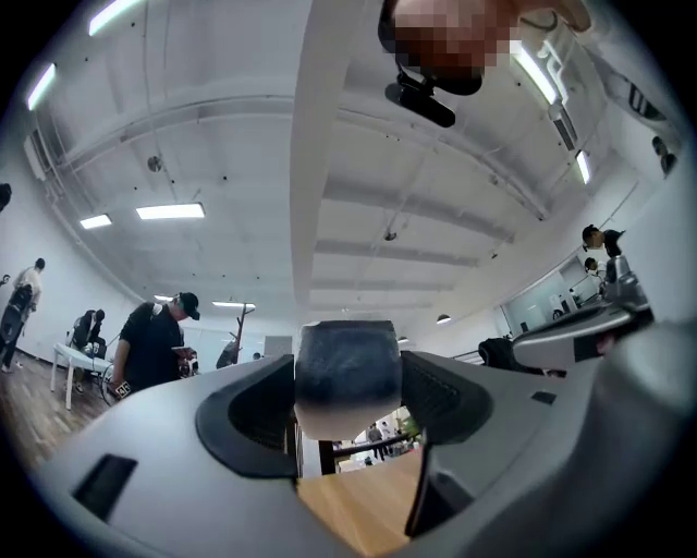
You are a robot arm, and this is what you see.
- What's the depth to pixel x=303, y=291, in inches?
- Approximately 84.5 inches.
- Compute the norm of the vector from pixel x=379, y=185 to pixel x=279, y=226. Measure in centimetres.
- Approximately 207.1 centimetres.
